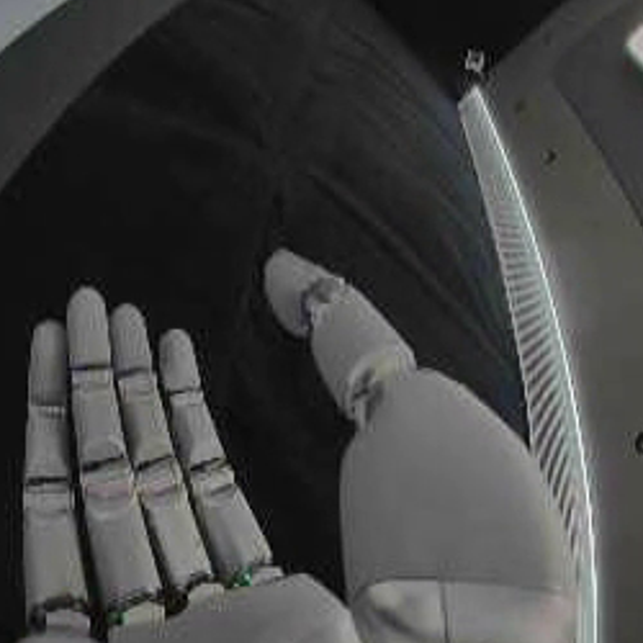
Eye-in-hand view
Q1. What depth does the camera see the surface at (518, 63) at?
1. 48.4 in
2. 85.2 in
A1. 2

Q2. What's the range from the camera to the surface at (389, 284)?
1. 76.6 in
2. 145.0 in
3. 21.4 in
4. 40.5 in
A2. 4

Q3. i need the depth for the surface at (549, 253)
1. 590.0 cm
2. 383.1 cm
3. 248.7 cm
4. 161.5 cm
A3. 4

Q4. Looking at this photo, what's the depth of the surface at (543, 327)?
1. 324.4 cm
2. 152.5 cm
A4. 2

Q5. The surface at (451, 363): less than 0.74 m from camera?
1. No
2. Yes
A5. 1

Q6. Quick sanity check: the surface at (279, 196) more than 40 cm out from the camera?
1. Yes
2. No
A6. 1

